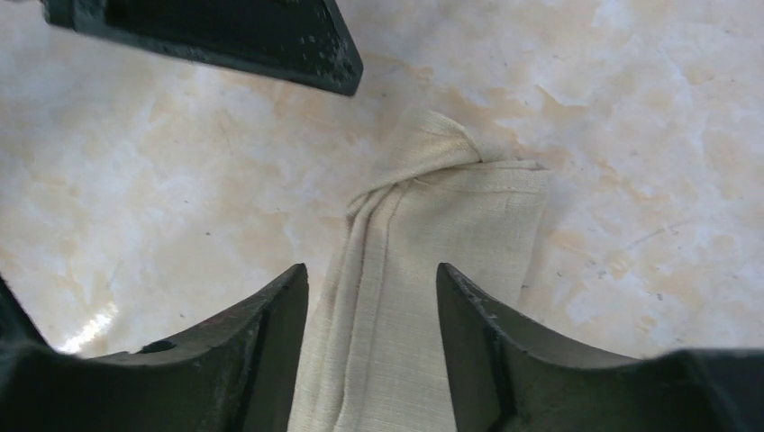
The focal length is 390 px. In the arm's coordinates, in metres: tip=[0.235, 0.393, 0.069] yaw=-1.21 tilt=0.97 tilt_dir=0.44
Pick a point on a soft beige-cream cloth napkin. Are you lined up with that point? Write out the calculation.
Soft beige-cream cloth napkin: pixel (447, 209)
Where the gripper would land if it went straight down: (383, 269)
Error right in the picture ≈ 0.031 m
Error up in the picture ≈ 0.028 m
Picture right, in the arm's axes = (cos(yaw), sin(yaw)) = (cos(-1.21), sin(-1.21)) = (0.353, -0.936)
Picture up, in the arm's axes = (-sin(yaw), cos(yaw)) = (0.936, 0.353)
Move = error right · picture right + error up · picture up = 0.031 · (0.353, -0.936) + 0.028 · (0.936, 0.353) = (0.037, -0.019) m
New position = tip + move = (0.235, 0.393) + (0.037, -0.019) = (0.272, 0.374) m
Distance to move = √(0.037² + (-0.019)²) = 0.042 m
Lined up (within 0.02 m)? 0.042 ≥ 0.02, so no
